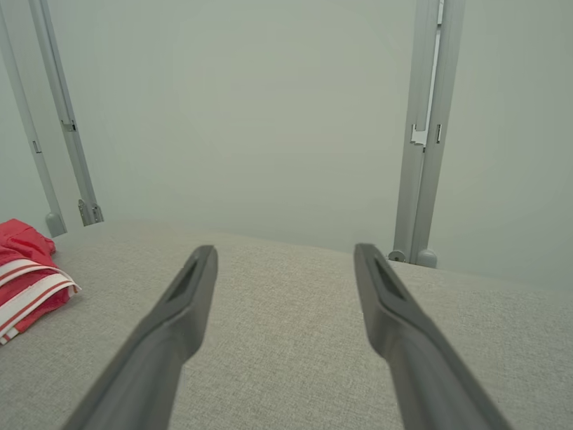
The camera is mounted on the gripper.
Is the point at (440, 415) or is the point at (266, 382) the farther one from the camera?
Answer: point at (266, 382)
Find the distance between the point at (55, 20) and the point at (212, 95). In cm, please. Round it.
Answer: 55
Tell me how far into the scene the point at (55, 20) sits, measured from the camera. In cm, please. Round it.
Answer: 94
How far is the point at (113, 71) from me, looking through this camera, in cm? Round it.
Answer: 92
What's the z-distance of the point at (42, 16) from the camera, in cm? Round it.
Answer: 93
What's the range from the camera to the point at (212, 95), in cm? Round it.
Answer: 82
